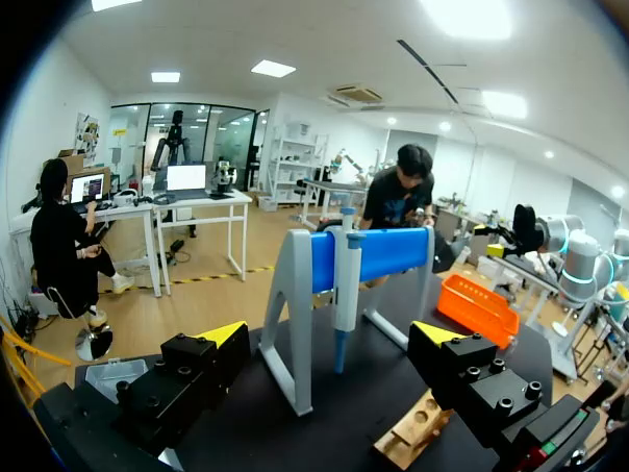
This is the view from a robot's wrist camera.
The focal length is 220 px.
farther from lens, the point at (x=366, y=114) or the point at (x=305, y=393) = The point at (x=366, y=114).
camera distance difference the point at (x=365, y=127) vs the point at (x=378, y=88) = 2.40m.
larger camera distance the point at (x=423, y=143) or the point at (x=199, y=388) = The point at (x=423, y=143).
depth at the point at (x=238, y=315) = 1.50m.
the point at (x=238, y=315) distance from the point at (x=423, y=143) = 5.83m.
